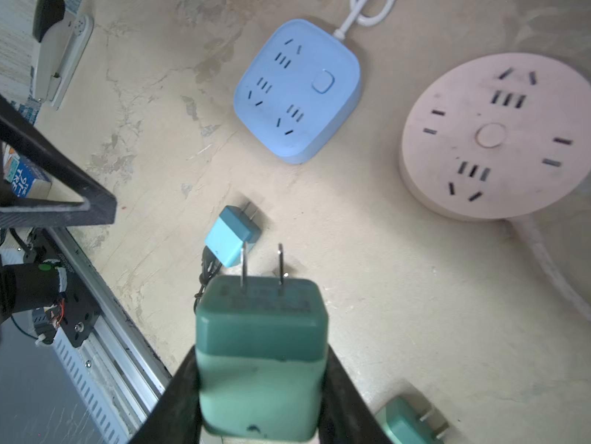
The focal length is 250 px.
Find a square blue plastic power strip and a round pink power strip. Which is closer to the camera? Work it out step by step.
Square blue plastic power strip: pixel (298, 91), depth ≈ 21.7 cm
Round pink power strip: pixel (505, 128), depth ≈ 15.8 cm
Depths: 15.8 < 21.7
Closer: round pink power strip
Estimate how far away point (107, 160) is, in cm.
36.8
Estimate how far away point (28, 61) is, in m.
0.467
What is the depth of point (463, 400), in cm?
18.6
